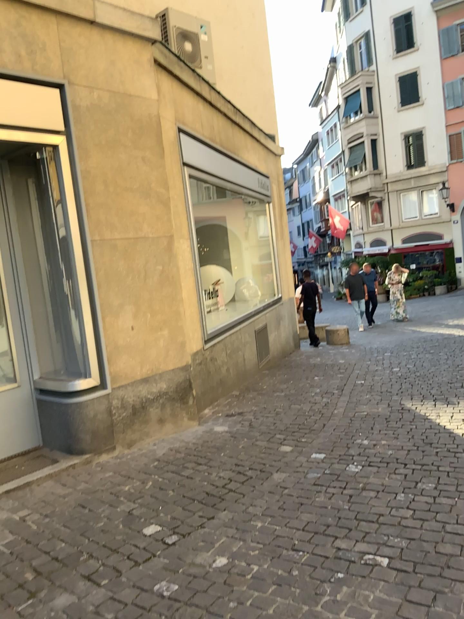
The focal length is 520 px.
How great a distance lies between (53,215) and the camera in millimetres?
4250

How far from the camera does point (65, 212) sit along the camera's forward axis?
13.3 ft

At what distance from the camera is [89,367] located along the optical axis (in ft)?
13.4

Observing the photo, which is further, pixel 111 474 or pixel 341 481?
pixel 111 474

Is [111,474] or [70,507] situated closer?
[70,507]

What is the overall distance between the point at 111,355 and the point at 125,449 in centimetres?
77

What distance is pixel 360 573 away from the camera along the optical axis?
2.26m

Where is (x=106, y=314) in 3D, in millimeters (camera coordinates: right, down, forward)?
(-994, 93, 4121)

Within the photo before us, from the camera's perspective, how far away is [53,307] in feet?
14.3

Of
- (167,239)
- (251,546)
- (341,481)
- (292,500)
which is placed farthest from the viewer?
(167,239)

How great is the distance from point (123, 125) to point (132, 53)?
0.67 metres

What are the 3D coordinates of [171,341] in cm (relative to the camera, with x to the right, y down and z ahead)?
(-54, 34, 466)

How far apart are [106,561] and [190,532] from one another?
47 cm

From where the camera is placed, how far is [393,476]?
3.31m

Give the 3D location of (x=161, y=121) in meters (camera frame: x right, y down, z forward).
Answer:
(-0.63, -1.65, 4.68)

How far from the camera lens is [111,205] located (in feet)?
13.7

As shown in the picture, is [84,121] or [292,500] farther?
[84,121]

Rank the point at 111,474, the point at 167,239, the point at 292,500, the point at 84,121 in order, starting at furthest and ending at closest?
the point at 167,239 → the point at 84,121 → the point at 111,474 → the point at 292,500

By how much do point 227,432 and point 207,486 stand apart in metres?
1.13

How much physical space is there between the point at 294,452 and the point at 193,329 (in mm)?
1540

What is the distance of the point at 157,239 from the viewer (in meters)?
4.55

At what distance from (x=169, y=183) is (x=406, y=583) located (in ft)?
11.9

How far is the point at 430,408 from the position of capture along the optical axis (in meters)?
4.85
